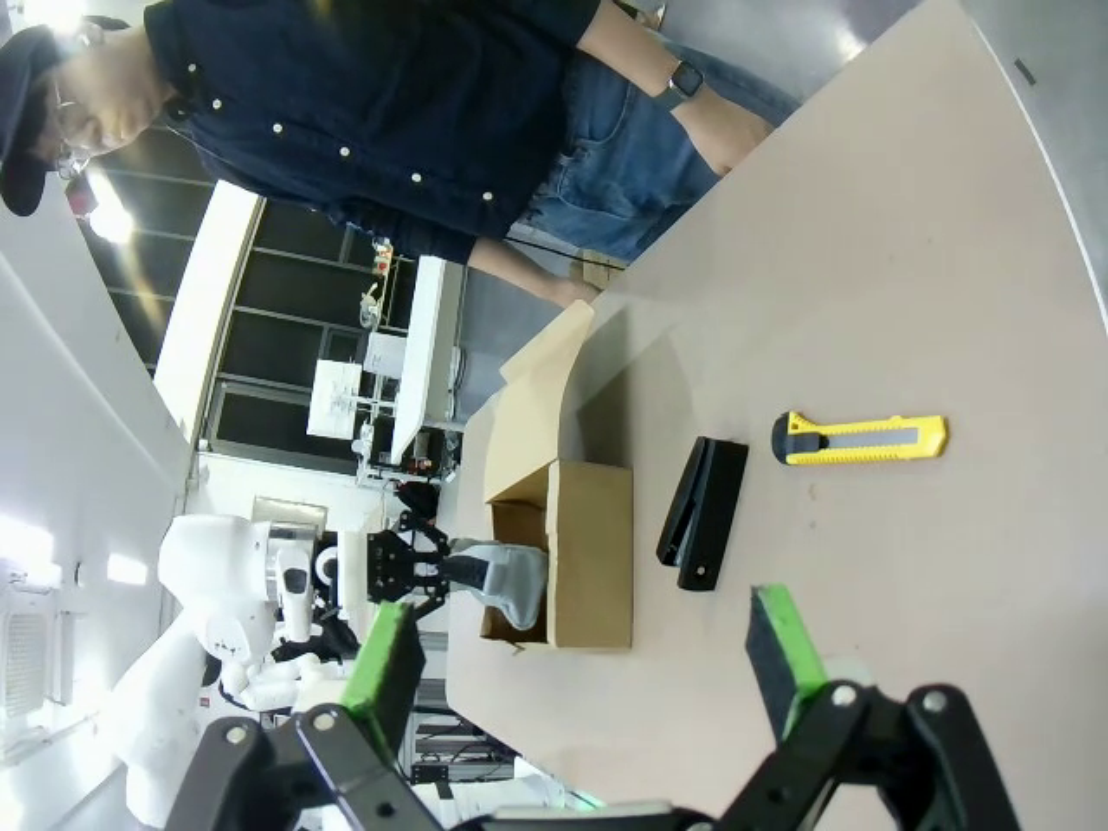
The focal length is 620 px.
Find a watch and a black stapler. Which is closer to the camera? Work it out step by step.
Watch: at (686, 78), depth ≈ 64.7 cm
Black stapler: at (702, 511), depth ≈ 46.7 cm
Compare the depths: 46.7 < 64.7
Closer: black stapler
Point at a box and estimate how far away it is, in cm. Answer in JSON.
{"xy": [560, 506], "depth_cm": 59.3}
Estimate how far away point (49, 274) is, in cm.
210.3
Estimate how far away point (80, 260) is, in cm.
238.5
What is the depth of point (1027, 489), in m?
0.250
